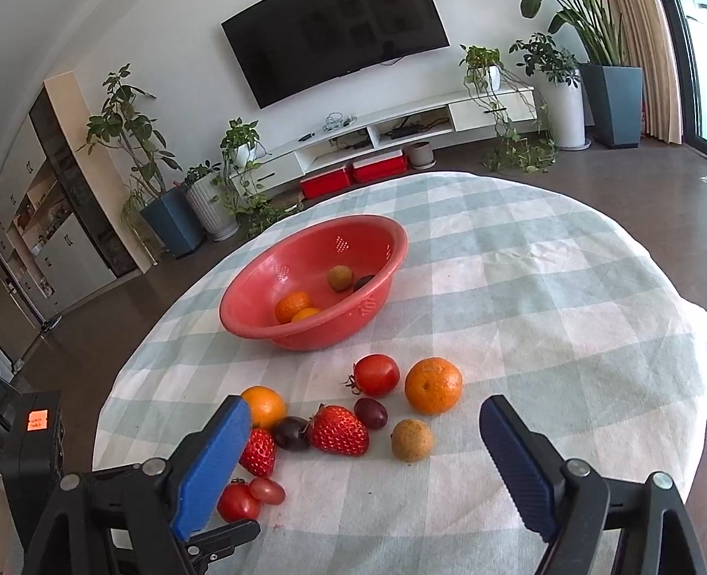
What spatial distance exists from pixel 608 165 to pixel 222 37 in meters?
2.621

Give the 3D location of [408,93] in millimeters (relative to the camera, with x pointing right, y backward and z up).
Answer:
(355, -1954, 1311)

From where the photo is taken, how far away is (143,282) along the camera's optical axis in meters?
2.582

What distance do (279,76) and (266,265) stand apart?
6.978ft

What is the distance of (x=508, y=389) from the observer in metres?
0.198

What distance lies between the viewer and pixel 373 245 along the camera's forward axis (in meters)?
0.357

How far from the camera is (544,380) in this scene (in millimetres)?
191

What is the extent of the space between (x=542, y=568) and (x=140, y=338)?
7.183 ft

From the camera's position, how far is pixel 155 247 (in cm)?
280.1

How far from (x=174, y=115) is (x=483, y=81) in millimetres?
2226

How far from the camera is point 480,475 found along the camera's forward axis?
0.160 meters

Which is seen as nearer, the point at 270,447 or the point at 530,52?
the point at 270,447

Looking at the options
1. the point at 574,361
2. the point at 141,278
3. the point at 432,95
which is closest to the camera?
the point at 574,361

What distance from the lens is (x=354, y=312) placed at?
10.48 inches

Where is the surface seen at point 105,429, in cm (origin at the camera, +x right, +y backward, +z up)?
(-32.6, -31.5, -17.7)

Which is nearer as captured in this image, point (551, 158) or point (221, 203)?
point (551, 158)

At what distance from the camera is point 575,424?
0.514 ft

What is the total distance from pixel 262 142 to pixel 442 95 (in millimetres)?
1313

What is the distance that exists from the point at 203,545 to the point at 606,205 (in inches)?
64.11

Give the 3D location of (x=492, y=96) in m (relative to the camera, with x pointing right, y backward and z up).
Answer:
(0.772, -1.545, 1.093)

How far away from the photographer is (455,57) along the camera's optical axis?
1737 mm

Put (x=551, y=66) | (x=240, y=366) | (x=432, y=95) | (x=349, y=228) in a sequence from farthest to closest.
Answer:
(x=432, y=95), (x=551, y=66), (x=349, y=228), (x=240, y=366)

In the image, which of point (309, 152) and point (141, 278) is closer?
point (309, 152)
